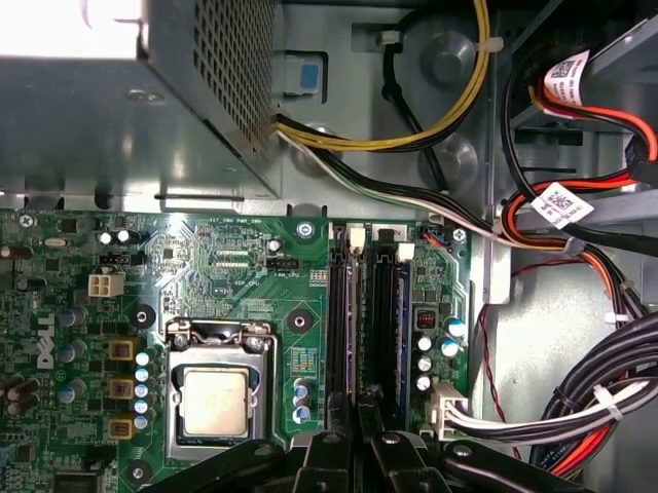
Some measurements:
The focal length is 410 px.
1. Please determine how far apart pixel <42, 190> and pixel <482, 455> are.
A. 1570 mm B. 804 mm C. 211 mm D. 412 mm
C
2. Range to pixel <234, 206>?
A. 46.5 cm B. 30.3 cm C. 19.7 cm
C
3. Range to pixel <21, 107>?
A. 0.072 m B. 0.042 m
A
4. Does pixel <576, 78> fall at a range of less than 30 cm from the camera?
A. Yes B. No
A
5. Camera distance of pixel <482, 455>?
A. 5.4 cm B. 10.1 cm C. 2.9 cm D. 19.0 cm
B
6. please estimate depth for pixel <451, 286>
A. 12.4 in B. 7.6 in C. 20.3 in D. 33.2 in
B
